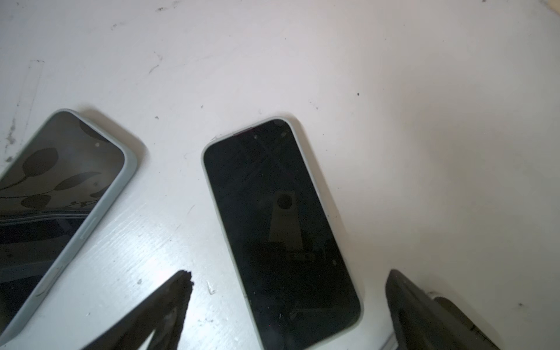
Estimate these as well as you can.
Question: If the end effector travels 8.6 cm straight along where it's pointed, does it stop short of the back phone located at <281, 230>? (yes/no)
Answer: No

